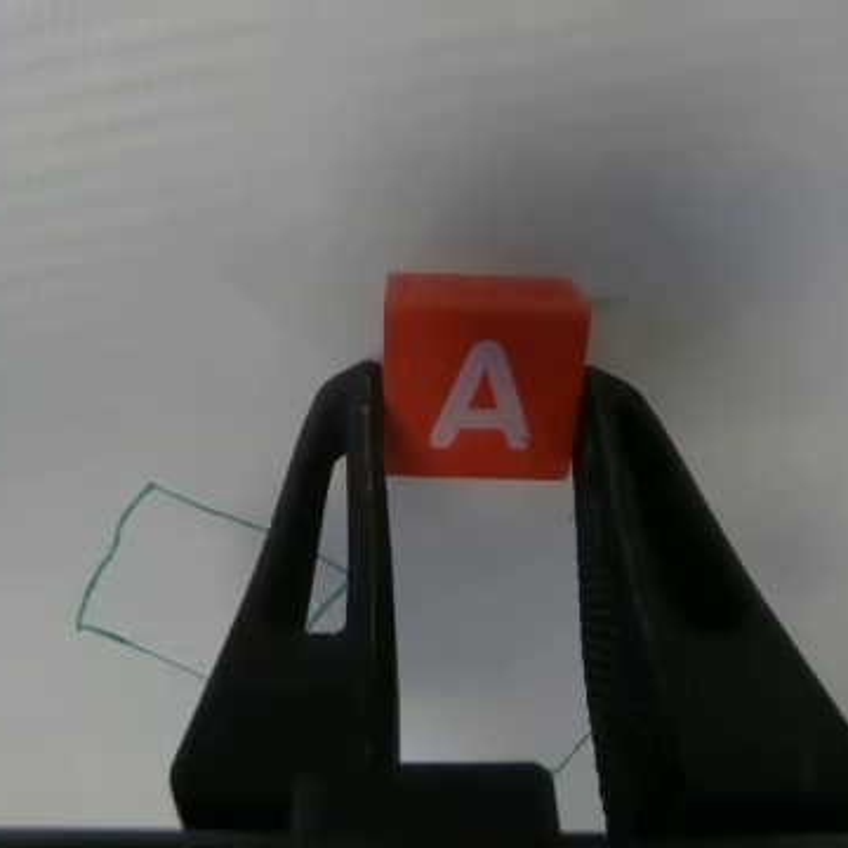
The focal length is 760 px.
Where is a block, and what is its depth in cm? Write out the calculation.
Pixel: (486, 333)
Edge pixels: (385, 374), (583, 379)
Size in pixels = √((583 - 385)² + (379 - 374)²) = 198 px
Actual size ≈ 2.8 cm
Distance from the camera = focal length × actual size / size in pixels = 760 × 2.8 / 198 = 10.7 cm
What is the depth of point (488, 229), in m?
0.115
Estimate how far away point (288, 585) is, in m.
0.087
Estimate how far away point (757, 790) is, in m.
0.063
